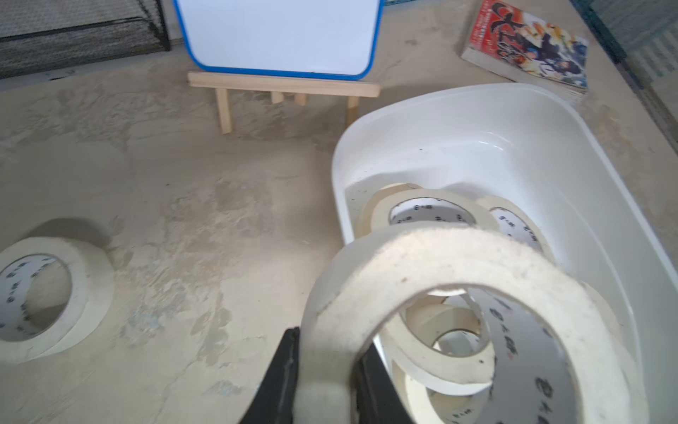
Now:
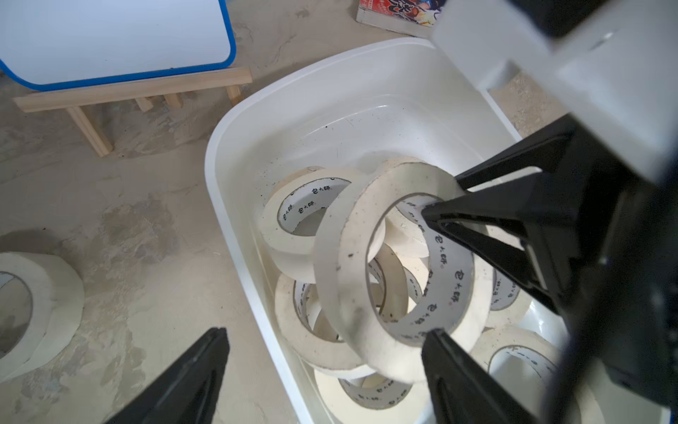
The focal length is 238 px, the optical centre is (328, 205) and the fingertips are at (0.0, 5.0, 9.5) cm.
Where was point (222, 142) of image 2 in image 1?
[346, 145]
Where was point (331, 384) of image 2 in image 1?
[419, 392]
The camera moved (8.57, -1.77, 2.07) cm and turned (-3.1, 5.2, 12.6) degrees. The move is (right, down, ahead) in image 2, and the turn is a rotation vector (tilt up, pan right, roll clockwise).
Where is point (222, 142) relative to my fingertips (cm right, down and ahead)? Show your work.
Same point in image 1: (346, 145)
Lens distortion: small
Corrected for the turn = (346, 145) rotated by (3.1, -5.2, -12.6) degrees = (309, 131)
Disparity in x = 309 - 222 = 87 px
Pixels from centre = 309 - 328 = -19 px
Depth = (focal length * move right - pixels from centre * move ahead) / disparity = (238 * 8.57 - (-19) * 2.07) / 87 = (2039.66 - (-39.33)) / 87 = 2078.99 / 87 = 23.9 cm
Right of the camera: about -10.7 cm
Down from the camera: about -5.9 cm
Offset = (right, down, depth) - fingertips = (-10.7, -5.9, 23.9) - (0.0, 5.0, 9.5) = (-10.7, -10.9, 14.4) cm
Would the fingertips close on that exact spot? no
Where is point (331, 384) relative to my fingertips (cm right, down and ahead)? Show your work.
Same point in image 1: (419, 392)
Lens distortion: small
Corrected for the turn = (419, 392) rotated by (3.1, -5.2, -12.6) degrees = (426, 346)
Disparity in x = 426 - 331 = 95 px
Pixels from centre = 426 - 328 = 98 px
Depth = (focal length * move right - pixels from centre * move ahead) / disparity = (238 * 8.57 - 98 * 2.07) / 95 = (2039.66 - 202.86) / 95 = 1836.8 / 95 = 19.3 cm
Right of the camera: about 0.2 cm
Down from the camera: about 13.6 cm
Offset = (right, down, depth) - fingertips = (0.2, 13.6, 19.3) - (0.0, 5.0, 9.5) = (0.2, 8.6, 9.8) cm
Would the fingertips close on that exact spot? no
